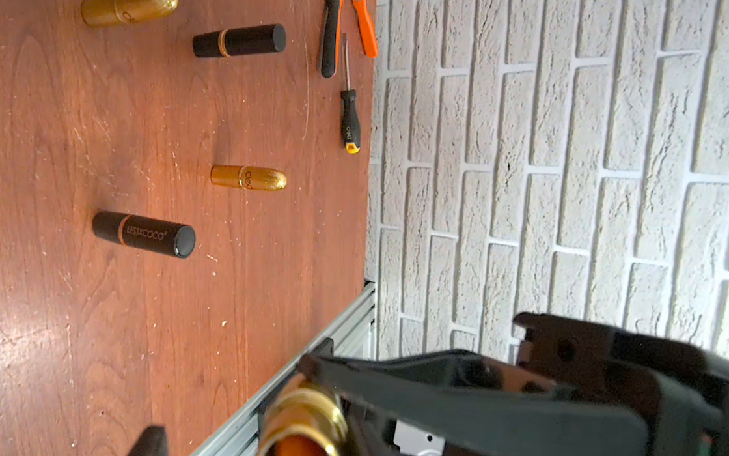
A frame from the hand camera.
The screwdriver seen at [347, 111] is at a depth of 64cm.
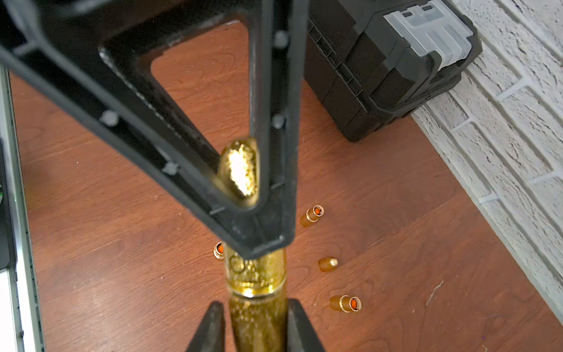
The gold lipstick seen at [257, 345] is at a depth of 8cm.
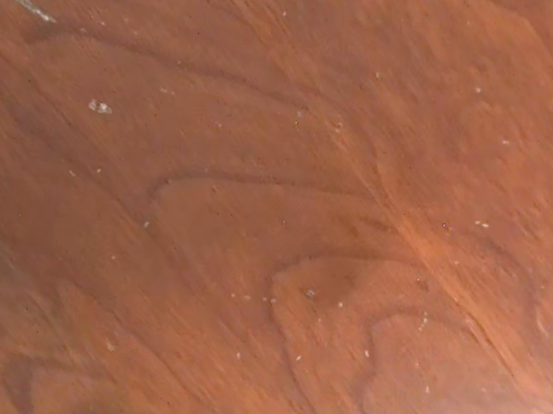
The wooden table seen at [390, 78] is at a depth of 16cm.
